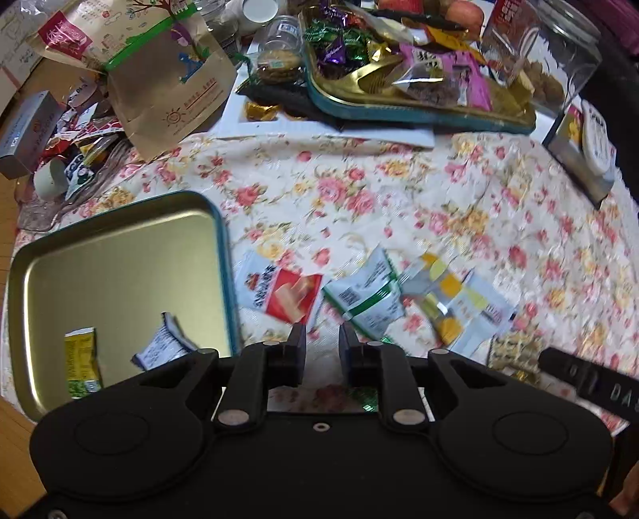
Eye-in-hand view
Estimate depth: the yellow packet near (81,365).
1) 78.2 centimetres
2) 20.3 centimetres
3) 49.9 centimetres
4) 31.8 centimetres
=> 2)
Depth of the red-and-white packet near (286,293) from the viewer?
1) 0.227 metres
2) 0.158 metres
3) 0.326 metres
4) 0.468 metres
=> 1)
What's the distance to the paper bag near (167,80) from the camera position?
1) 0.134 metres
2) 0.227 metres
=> 2)
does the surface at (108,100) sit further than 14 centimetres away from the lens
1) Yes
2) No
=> 1)
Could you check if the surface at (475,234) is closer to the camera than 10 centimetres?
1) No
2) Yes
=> 1)
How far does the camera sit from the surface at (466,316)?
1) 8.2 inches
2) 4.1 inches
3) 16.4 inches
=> 1)
